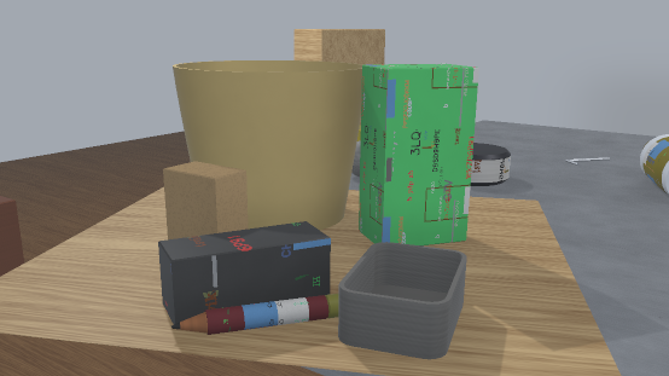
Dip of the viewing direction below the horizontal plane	14 deg
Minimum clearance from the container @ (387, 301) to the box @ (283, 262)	0.8 inches
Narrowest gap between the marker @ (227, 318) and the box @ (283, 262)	0.2 inches
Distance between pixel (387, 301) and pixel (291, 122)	7.9 inches
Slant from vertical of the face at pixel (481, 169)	0 deg
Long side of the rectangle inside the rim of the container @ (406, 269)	3.2 inches
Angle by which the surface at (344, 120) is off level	82 deg
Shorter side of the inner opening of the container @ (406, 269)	2.2 inches
